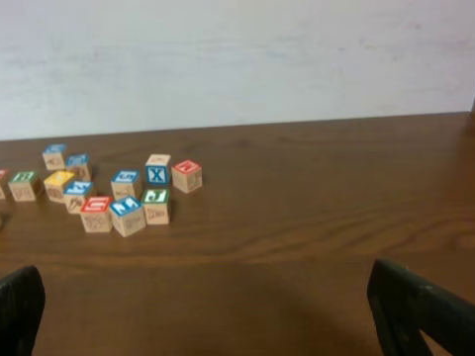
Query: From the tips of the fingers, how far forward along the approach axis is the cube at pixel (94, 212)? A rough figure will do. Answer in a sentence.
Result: Depth-wise, along the approach, the cube at pixel (94, 212) lies in front of the fingers by 238 mm.
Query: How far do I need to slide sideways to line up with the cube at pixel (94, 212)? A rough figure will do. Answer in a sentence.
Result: The arm's lateral step to align the jaws with the cube at pixel (94, 212) is 120 mm left.
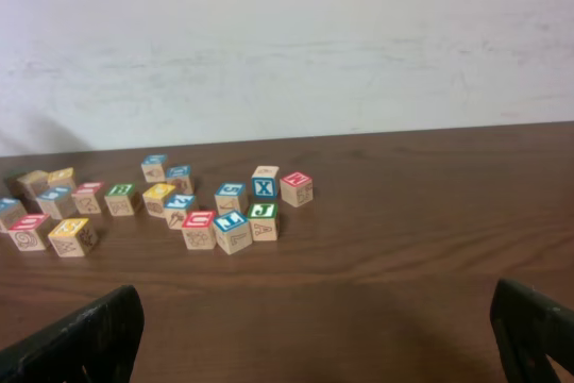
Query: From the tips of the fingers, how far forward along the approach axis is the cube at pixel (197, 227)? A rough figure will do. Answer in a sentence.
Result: Depth-wise, along the approach, the cube at pixel (197, 227) lies in front of the fingers by 238 mm.
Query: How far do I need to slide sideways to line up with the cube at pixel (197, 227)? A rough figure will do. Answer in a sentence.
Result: The arm's lateral step to align the jaws with the cube at pixel (197, 227) is 120 mm left.
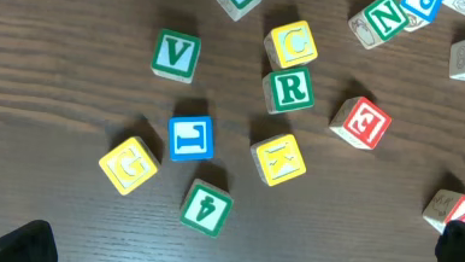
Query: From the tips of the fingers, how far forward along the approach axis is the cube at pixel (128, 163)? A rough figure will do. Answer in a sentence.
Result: Depth-wise, along the approach, the cube at pixel (128, 163) lies in front of the fingers by 155 mm.
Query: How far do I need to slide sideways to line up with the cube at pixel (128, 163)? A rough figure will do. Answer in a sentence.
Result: The arm's lateral step to align the jaws with the cube at pixel (128, 163) is 79 mm left.
